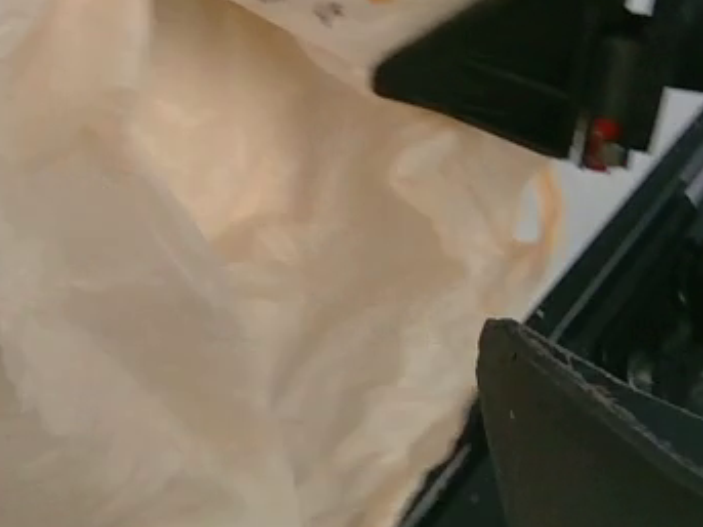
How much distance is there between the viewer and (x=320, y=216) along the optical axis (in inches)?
16.27

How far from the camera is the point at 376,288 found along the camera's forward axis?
40.5 cm

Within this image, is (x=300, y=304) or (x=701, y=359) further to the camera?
(x=701, y=359)

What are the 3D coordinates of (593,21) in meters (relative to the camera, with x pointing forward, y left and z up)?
(0.277, -0.073, 0.074)

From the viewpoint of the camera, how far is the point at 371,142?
39.7 cm

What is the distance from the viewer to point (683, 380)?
56.0cm

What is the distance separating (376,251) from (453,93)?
10.2 centimetres

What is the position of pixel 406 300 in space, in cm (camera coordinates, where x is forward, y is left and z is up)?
(40.1, -2.3, -1.6)

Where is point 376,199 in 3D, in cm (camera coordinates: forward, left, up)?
(40.1, -1.0, 2.9)

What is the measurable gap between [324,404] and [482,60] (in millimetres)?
162

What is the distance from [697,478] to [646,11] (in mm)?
219

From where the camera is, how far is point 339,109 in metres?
0.409

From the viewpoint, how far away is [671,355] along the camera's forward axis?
21.85 inches

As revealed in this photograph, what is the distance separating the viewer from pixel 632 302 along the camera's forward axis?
543 millimetres

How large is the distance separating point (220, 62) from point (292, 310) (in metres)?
0.117

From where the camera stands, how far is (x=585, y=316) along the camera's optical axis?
20.59 inches

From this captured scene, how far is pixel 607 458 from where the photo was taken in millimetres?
100

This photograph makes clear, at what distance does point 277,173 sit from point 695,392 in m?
0.312

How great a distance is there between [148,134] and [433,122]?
4.73 inches
